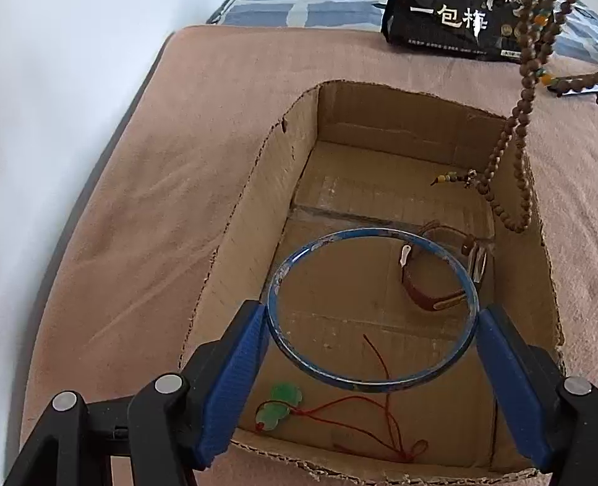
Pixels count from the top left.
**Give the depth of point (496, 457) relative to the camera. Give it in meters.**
0.168m.

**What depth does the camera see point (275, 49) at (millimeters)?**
437mm.

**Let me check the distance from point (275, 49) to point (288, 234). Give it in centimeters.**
28.9cm.

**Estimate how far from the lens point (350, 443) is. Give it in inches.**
7.3in.

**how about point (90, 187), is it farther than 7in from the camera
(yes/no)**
Yes.

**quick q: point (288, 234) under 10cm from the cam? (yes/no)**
No.

